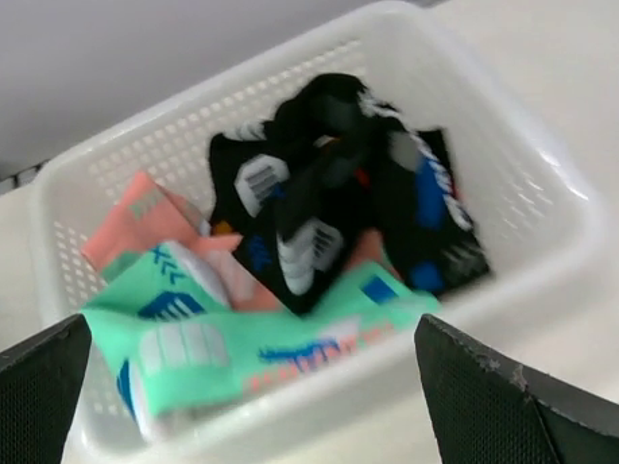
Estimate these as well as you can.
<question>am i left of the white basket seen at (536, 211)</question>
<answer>Yes</answer>
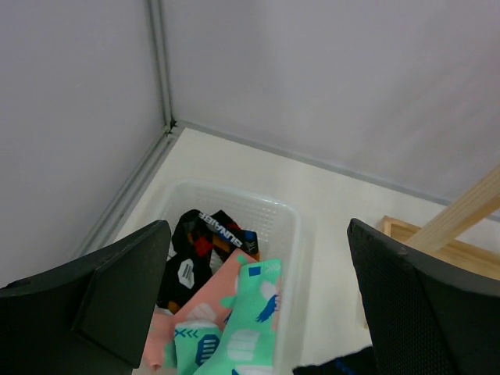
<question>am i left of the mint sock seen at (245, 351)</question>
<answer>No</answer>
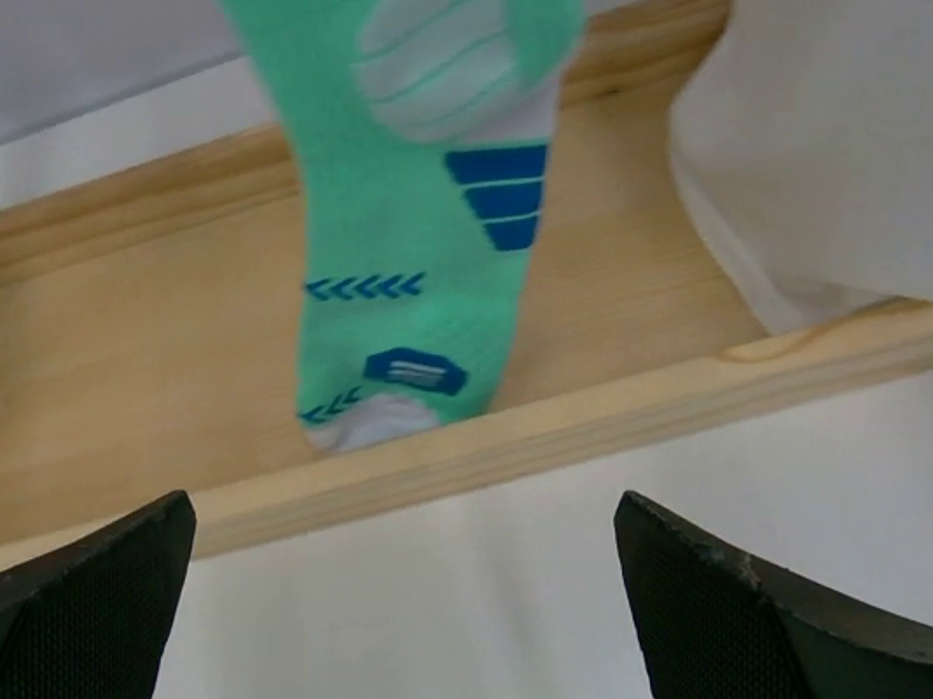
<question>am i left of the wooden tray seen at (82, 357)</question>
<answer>No</answer>
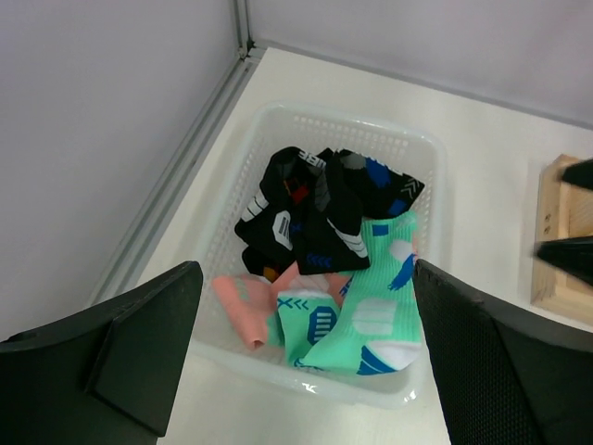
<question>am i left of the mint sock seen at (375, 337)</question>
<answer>Yes</answer>
